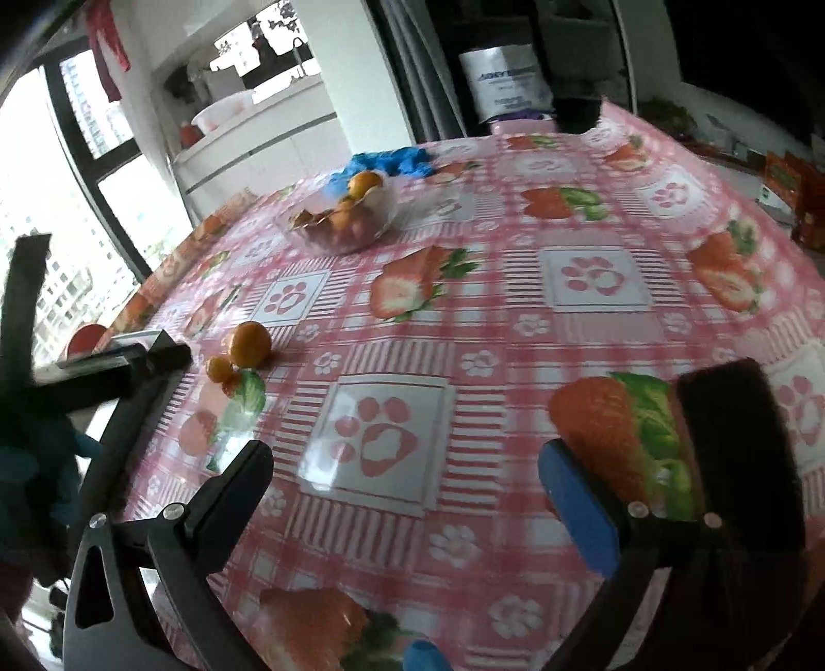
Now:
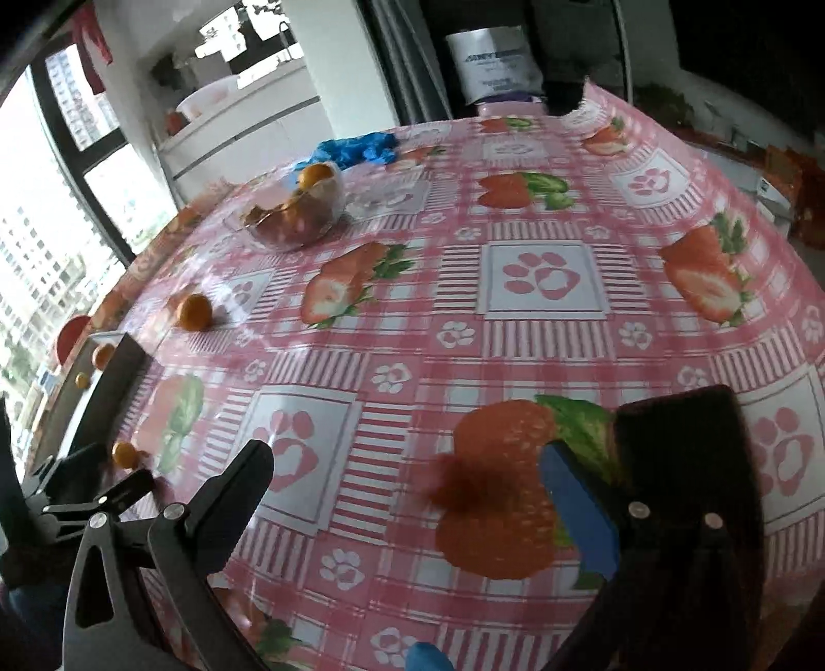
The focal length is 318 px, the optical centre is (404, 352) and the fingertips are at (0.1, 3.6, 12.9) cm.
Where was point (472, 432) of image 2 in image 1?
[562, 405]
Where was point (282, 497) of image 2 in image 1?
[381, 481]
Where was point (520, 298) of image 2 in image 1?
[579, 294]
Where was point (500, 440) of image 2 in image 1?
[587, 410]
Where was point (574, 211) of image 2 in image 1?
[610, 221]
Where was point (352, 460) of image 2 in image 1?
[453, 438]
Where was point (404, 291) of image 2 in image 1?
[475, 288]
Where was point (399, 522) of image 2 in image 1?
[508, 491]
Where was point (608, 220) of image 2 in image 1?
[640, 229]
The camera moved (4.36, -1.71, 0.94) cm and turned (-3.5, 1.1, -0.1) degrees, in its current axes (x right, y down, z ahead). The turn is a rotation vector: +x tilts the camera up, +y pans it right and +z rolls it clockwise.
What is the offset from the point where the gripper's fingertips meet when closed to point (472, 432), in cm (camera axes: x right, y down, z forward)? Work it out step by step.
Same point in image 1: (562, 405)
Lens distortion: too large to triangulate
Depth by eye ≈ 12.9 cm
Right of the camera ≈ 2.8 cm
Down from the camera ≈ 3.4 cm
Offset = (right, down, depth) - fingertips = (2.8, 3.4, 12.9) - (0.1, 3.6, 12.9) = (2.7, -0.2, 0.0) cm
Is that point where the fingertips would close? maybe
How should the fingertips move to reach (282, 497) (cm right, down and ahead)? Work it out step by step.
Same point in image 1: (381, 481)
Lens distortion: too large to triangulate
Depth by eye ≈ 13.1 cm
Right of the camera ≈ -5.8 cm
Down from the camera ≈ 6.8 cm
Offset = (right, down, depth) - fingertips = (-5.8, 6.8, 13.1) - (0.1, 3.6, 12.9) = (-5.9, 3.2, 0.2) cm
Is that point where the fingertips would close? no
